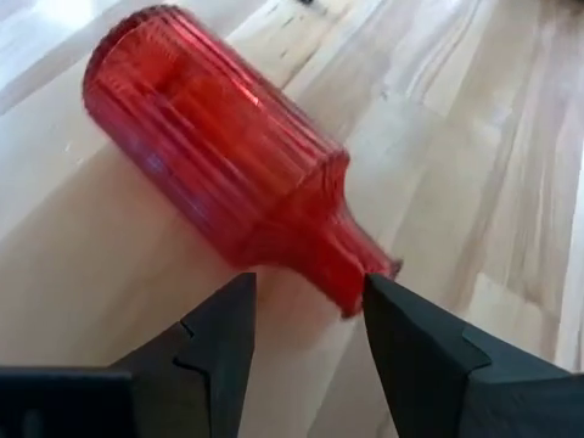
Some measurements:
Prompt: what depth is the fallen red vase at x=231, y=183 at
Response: 12.3 cm.

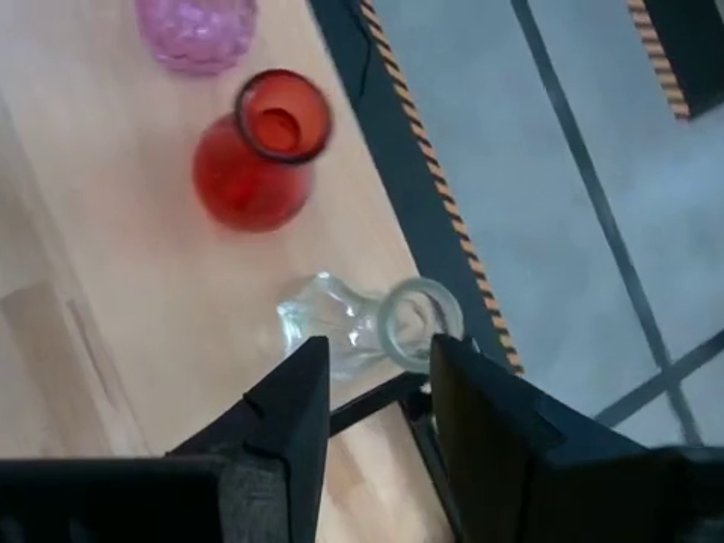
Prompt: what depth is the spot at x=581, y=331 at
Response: 167.8 cm.

